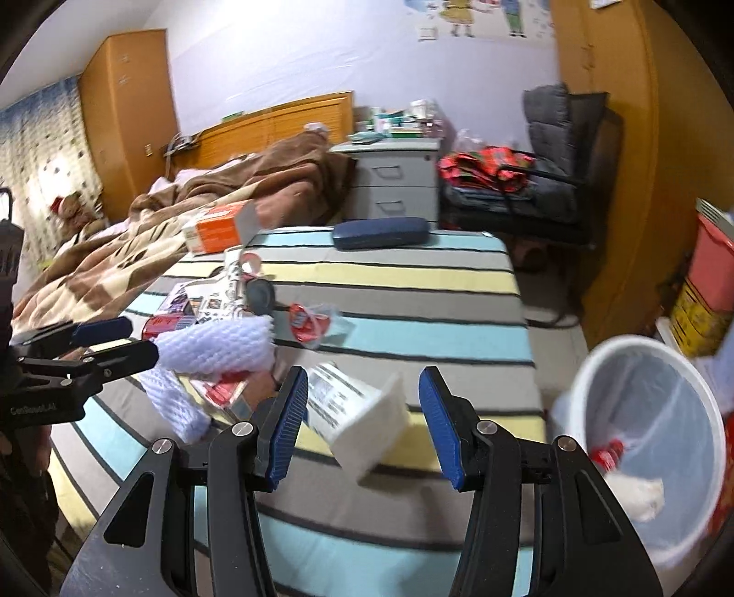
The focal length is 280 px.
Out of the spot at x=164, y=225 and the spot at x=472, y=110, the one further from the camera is the spot at x=472, y=110.
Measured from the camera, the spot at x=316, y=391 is 164mm away.
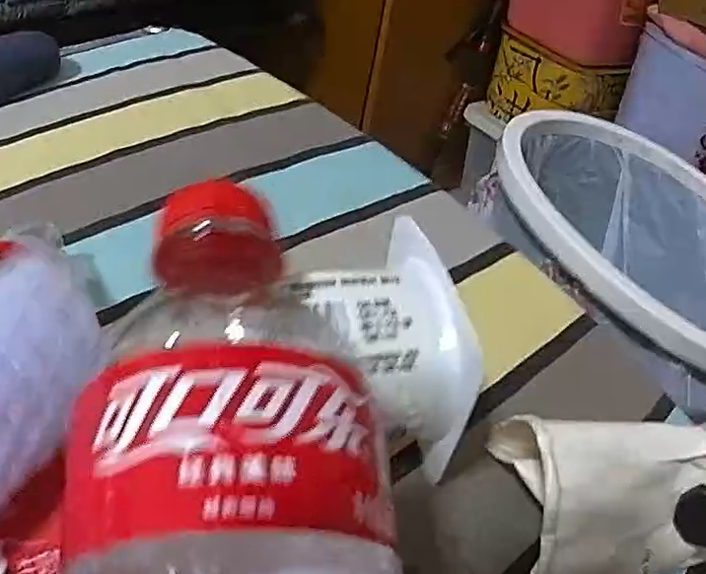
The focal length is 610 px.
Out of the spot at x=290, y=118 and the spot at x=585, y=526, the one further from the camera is the spot at x=290, y=118.
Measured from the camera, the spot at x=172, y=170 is 279mm away.
